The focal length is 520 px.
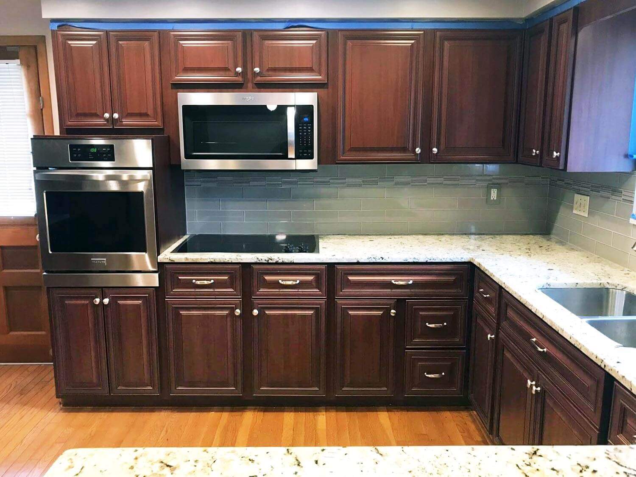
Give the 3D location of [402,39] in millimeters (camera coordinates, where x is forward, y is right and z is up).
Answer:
(2893, 464, 1096)

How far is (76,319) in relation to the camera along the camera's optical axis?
2852 mm

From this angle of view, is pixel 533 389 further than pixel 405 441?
No

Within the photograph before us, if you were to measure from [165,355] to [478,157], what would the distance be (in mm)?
2083

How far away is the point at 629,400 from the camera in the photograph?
1380 millimetres

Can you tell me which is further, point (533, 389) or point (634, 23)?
point (634, 23)

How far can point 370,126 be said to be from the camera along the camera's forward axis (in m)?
2.97

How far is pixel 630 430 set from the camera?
54.2 inches

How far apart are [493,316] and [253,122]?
63.2 inches

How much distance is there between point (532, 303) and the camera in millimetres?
1956

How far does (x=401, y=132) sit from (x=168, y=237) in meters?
1.44

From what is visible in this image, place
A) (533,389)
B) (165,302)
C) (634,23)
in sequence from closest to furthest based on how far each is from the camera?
1. (533,389)
2. (634,23)
3. (165,302)

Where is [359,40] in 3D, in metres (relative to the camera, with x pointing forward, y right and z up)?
(2.89, 0.23, 1.09)

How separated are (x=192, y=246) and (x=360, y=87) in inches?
51.6

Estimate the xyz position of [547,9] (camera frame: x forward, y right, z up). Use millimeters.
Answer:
(2705, 1182, 1178)

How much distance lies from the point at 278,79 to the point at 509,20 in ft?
4.31

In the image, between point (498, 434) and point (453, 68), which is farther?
point (453, 68)

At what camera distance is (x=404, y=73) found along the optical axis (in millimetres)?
2918

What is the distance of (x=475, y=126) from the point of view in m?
2.98

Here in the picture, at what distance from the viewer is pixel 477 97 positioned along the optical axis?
2.95 meters

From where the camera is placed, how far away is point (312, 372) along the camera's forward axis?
2896 mm

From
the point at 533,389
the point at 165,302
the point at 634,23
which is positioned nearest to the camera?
the point at 533,389

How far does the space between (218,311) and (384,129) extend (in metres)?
1.36
